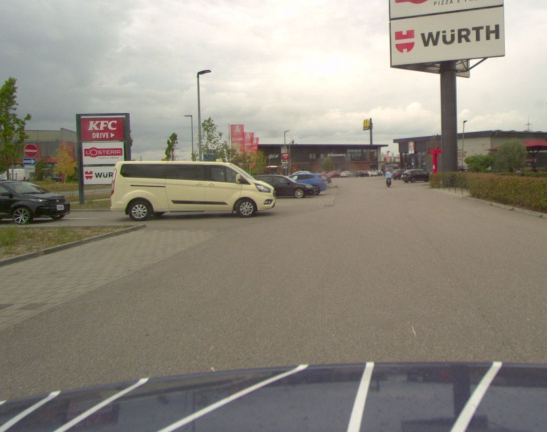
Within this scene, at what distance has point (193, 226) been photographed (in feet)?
42.9

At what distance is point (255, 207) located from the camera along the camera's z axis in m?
13.7

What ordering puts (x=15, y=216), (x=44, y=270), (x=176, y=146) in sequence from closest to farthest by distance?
(x=44, y=270), (x=15, y=216), (x=176, y=146)

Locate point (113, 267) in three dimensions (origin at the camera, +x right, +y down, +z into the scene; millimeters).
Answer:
(-2759, 896, 8146)

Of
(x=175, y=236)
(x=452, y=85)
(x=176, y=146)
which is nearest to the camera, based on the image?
(x=175, y=236)

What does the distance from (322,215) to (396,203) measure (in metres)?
4.85

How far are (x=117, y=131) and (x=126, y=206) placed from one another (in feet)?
25.6

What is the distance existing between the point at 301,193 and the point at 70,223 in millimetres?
11672

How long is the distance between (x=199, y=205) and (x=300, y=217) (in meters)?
3.43

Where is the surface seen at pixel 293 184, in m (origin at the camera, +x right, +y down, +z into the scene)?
(1.43, -1.93, 23.49)

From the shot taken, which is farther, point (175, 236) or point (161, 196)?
point (161, 196)

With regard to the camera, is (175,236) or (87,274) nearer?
(87,274)

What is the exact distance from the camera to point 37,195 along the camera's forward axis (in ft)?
49.2

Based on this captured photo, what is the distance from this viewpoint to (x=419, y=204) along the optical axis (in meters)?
16.0

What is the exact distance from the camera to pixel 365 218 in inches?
499

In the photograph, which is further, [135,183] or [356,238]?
[135,183]

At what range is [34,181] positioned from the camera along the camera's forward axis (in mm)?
73766

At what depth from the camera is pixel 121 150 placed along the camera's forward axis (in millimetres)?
20216

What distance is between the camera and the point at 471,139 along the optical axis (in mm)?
42758

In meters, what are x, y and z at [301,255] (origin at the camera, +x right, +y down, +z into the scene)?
(0.64, 0.78, 7.74)

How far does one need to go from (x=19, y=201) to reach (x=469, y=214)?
1464 centimetres

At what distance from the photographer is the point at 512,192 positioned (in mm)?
11755

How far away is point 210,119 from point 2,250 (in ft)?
65.2
